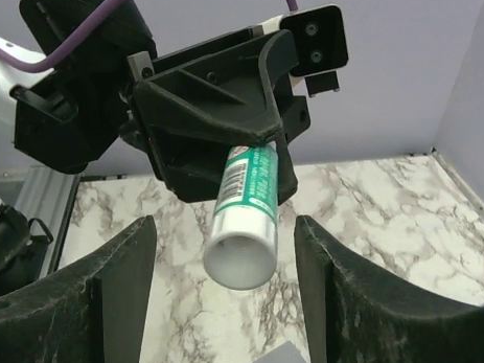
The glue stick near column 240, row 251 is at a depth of 10.7 centimetres.
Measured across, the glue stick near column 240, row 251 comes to 1.8 centimetres.
